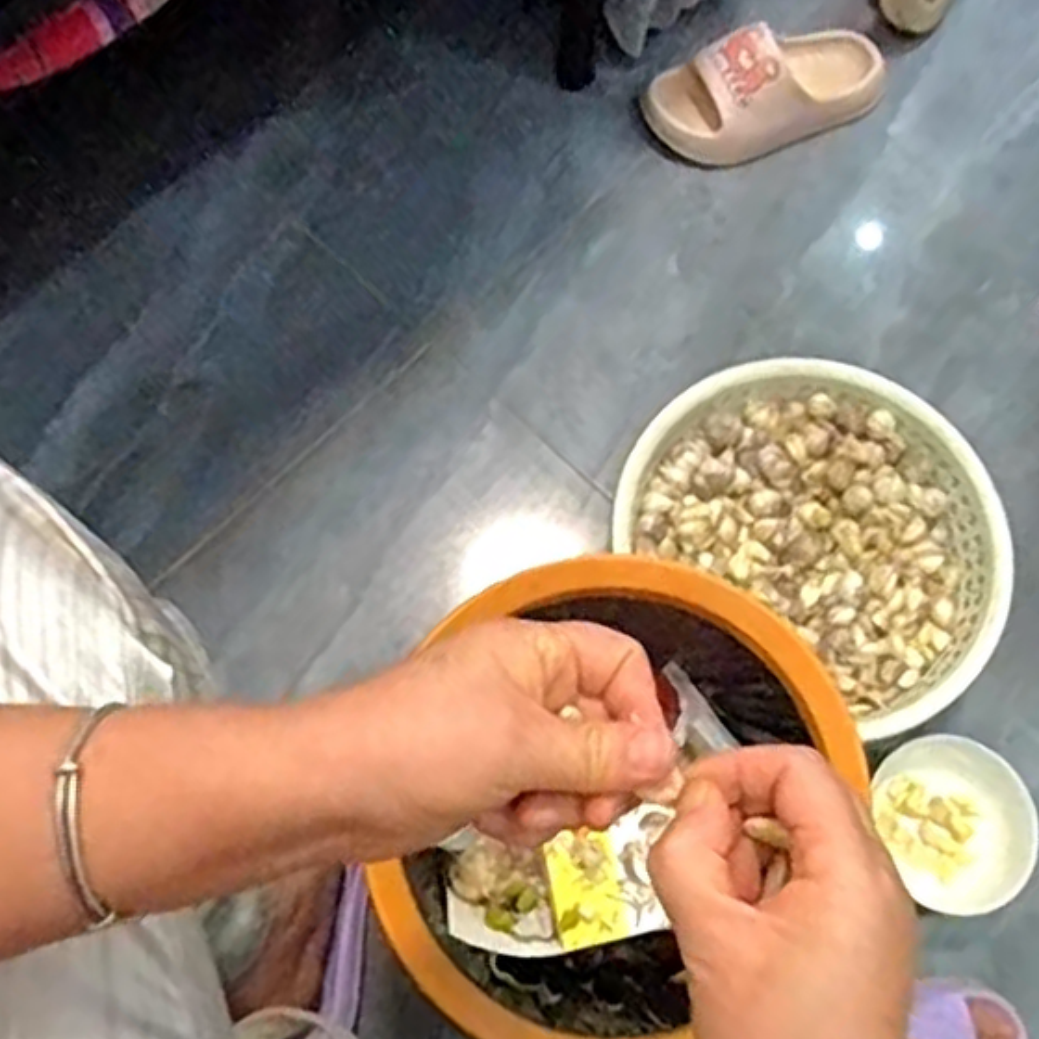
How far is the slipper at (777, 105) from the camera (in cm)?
101.1
